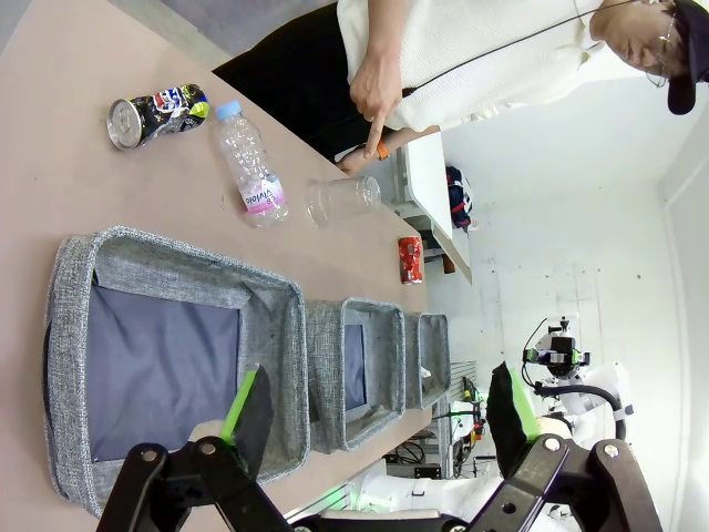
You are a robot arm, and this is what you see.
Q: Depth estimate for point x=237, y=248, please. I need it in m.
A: Around 0.50 meters
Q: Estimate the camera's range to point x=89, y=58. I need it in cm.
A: Around 30 centimeters
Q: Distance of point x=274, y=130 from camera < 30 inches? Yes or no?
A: Yes
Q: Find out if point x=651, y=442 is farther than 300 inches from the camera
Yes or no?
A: No
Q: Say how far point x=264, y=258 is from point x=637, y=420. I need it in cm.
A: Around 367 centimeters
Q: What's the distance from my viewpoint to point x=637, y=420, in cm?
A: Around 278 centimeters
